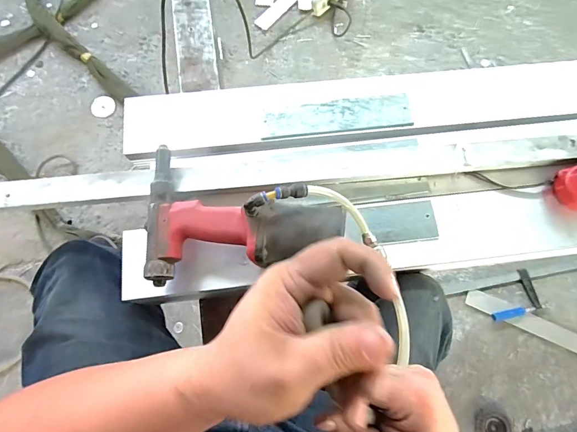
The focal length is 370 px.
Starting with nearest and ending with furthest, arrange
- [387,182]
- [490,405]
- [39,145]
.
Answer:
[387,182], [490,405], [39,145]

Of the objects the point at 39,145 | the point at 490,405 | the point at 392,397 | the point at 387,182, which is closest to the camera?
the point at 392,397

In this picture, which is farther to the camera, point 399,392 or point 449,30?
point 449,30

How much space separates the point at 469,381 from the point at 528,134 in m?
0.736

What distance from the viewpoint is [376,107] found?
0.597 metres

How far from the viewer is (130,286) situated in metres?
0.528

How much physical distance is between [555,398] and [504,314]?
0.854 ft

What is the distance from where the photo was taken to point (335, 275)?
20.4 centimetres

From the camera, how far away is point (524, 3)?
130.4cm

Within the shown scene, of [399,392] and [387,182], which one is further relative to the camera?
[387,182]

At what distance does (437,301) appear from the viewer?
541 millimetres

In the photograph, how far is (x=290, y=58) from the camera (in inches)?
50.76

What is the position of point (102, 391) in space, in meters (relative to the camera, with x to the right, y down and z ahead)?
(-0.123, 0.117, 0.250)

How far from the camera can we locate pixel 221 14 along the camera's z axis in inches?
53.10

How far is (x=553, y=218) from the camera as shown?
544mm

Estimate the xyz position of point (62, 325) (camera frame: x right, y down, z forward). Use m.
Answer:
(-0.291, 0.142, 0.493)

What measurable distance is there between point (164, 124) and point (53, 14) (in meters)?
1.149

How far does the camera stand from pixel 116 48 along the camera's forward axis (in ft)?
4.316

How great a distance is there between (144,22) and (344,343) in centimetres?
148.3

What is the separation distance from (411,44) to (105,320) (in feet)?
4.175

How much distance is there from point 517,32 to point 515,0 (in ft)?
0.467

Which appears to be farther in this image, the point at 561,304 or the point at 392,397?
the point at 561,304

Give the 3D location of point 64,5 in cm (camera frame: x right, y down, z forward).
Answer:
(-79.3, -74.9, 138.3)
